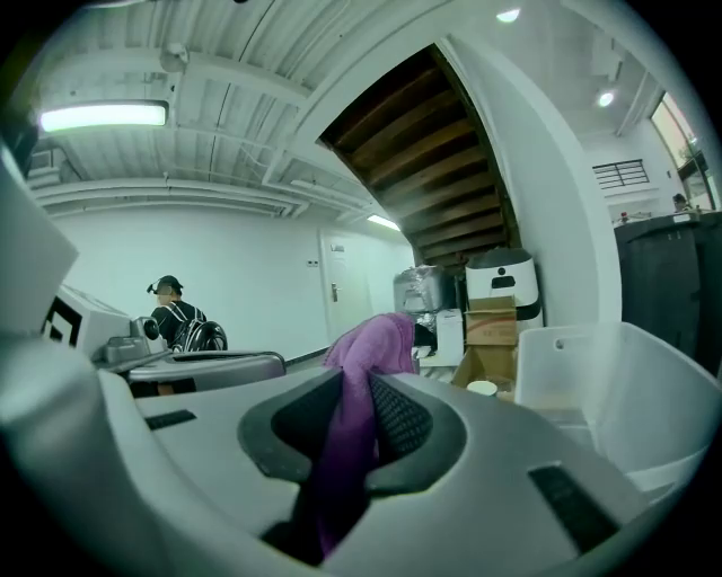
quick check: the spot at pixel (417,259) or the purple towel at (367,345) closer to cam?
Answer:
purple towel at (367,345)
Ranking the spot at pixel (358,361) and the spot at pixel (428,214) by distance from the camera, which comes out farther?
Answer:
spot at pixel (428,214)
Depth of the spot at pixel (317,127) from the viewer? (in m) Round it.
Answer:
1.1
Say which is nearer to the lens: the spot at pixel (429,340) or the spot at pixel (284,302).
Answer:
spot at pixel (429,340)
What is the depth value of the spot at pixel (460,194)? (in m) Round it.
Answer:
1.5
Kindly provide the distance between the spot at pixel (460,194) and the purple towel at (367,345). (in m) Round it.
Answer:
2.0
